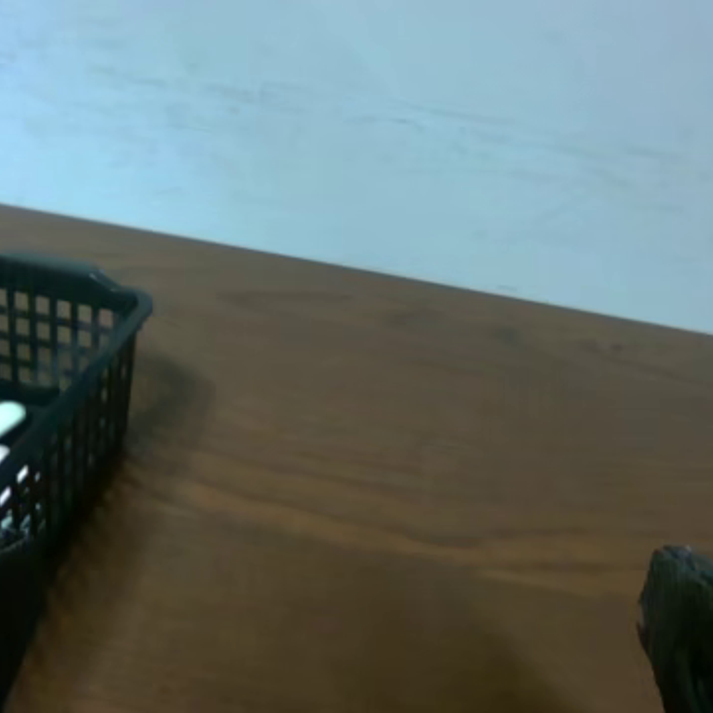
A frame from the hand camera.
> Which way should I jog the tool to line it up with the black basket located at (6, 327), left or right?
left
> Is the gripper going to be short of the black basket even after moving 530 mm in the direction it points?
nope
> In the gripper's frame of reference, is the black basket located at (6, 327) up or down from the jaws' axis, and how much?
66 mm down
